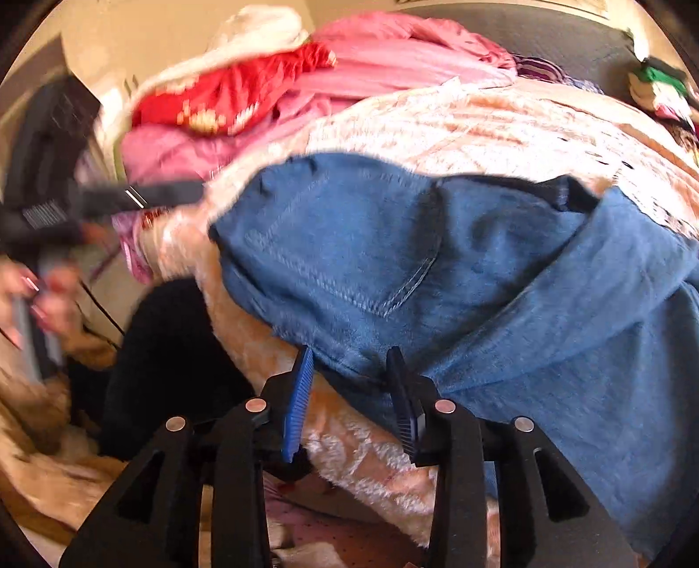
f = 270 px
Operator: How far away does the spot at [522, 267] sit from the point where this was shot, in cm? Say it as you would aloud.
Robot: thirteen centimetres
Operator: Give me the difference in range between the spot at [190, 208] and the spot at [502, 285], the first being farther. Use cm. Say it as you would aloud.
Robot: twenty-two centimetres
Operator: How far is the spot at [190, 208] from the spot at [262, 310], in cm? Say it as you would aloud.
Robot: thirty-one centimetres
Operator: what depth is the spot at [292, 399] at
Use cm. Say it as you would aloud.
Robot: eight centimetres
Operator: How far are the spot at [292, 399] and the spot at [502, 285] from each other, in cm? Say it as you would aloud.
Robot: twelve centimetres
Operator: how far away is the spot at [531, 245] from the camera in this shot
Use cm. Say it as you would aloud.
Robot: thirteen centimetres
